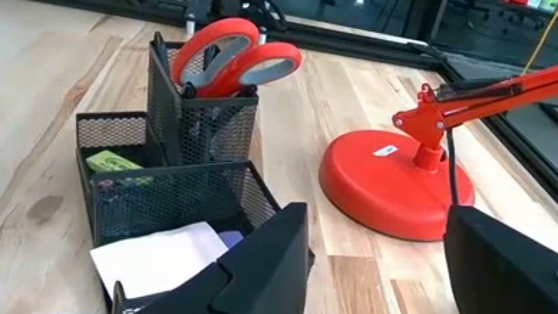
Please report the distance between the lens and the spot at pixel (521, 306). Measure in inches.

It's about 3 inches away.

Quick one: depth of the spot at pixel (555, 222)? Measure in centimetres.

About 44 centimetres.

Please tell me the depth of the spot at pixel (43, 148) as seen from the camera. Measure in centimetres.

Looks like 40 centimetres.

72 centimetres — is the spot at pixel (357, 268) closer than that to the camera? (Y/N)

Y

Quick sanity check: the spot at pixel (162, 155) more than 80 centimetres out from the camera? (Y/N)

N

